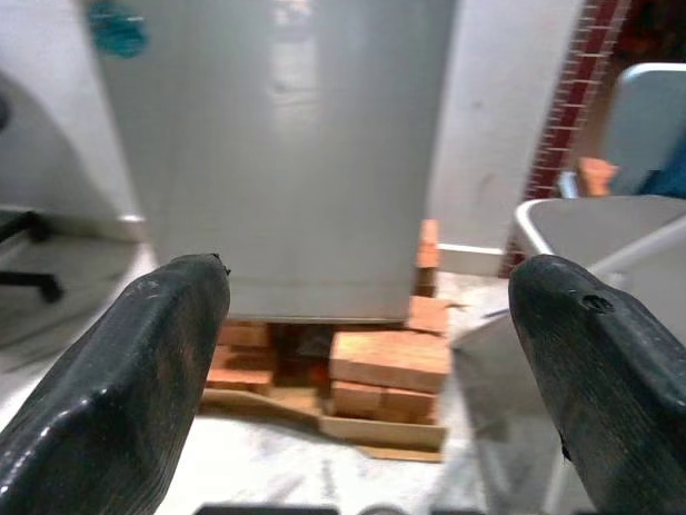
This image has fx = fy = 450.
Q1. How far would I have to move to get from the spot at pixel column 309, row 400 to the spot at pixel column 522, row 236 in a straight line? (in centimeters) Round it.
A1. 51cm

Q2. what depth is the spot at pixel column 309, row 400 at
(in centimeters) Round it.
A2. Roughly 89cm from the viewpoint.

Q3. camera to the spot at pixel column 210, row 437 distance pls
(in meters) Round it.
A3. Close to 0.86m.

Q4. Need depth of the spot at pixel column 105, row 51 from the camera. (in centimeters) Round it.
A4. Looks like 53cm.

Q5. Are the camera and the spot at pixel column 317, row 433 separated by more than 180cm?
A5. No

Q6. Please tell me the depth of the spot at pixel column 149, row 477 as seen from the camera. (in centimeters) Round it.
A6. Maybe 7cm.

